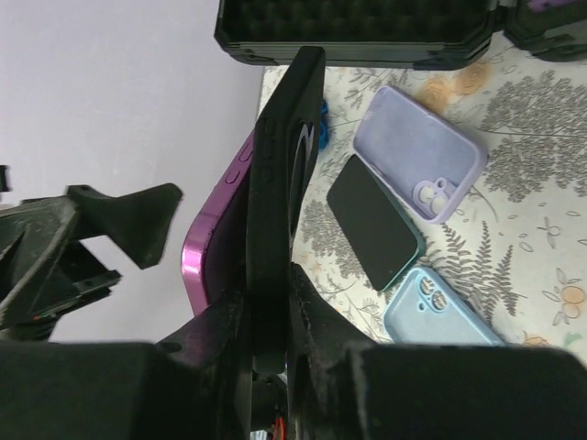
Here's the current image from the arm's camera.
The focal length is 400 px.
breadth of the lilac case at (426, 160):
7.6 cm
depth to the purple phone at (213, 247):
11.6 cm
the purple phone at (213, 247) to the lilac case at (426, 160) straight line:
28.5 cm
